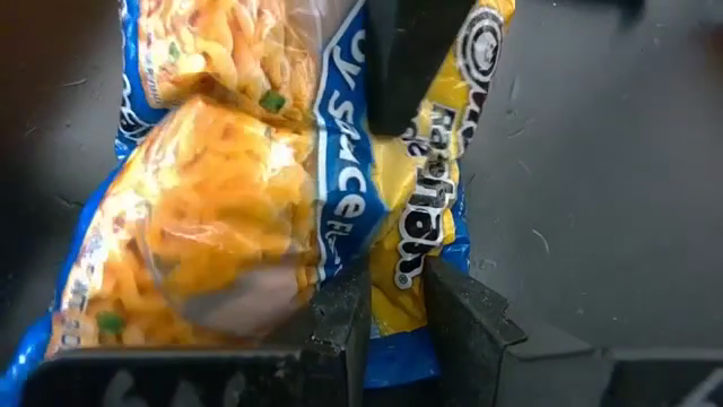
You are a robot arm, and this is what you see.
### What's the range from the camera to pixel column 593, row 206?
It's 126 millimetres away.

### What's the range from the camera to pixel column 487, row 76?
It's 91 millimetres away.

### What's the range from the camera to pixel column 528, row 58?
It's 154 millimetres away.

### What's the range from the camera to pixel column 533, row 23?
It's 163 millimetres away.

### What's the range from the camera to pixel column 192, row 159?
It's 74 millimetres away.

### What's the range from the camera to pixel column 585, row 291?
It's 114 millimetres away.

